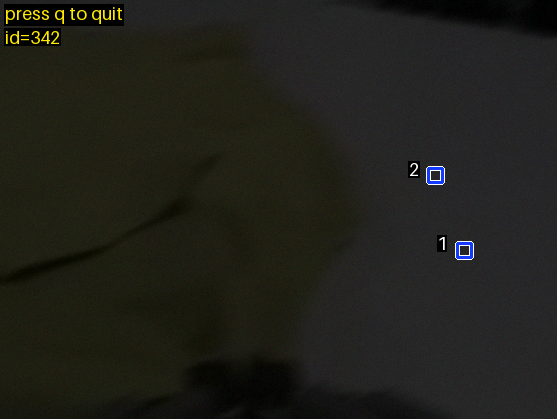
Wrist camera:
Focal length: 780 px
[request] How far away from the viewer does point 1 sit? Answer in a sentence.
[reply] The depth is 13.4 inches.
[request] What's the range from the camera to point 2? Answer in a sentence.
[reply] Its depth is about 15.6 inches.
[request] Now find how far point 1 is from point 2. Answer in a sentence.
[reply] They're about 2.6 inches apart.
